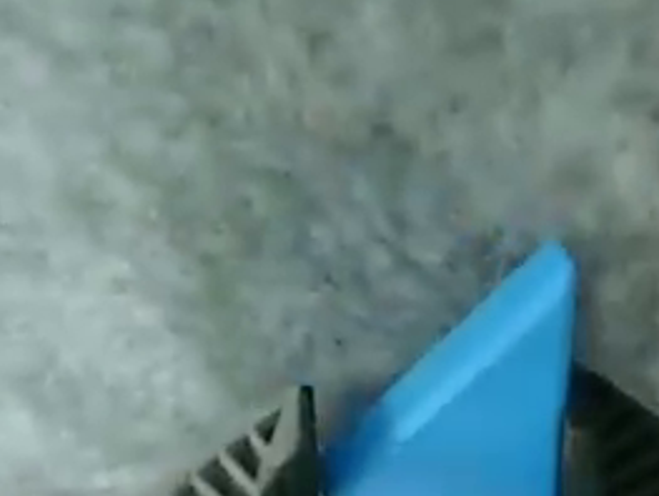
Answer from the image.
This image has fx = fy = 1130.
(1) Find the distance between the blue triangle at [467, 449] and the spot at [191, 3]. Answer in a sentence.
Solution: I'd say 50 mm.
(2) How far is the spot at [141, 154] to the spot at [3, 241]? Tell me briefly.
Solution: Somewhere around 17 mm.
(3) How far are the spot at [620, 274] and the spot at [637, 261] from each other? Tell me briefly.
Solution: Best guess: 2 mm.
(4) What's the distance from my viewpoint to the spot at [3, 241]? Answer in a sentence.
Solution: The camera is 115 mm from the spot at [3, 241].
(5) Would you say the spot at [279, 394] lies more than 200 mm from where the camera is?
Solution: nope
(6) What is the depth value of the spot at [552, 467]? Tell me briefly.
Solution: About 113 mm.
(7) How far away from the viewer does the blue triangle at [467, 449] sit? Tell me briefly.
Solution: Maybe 113 mm.
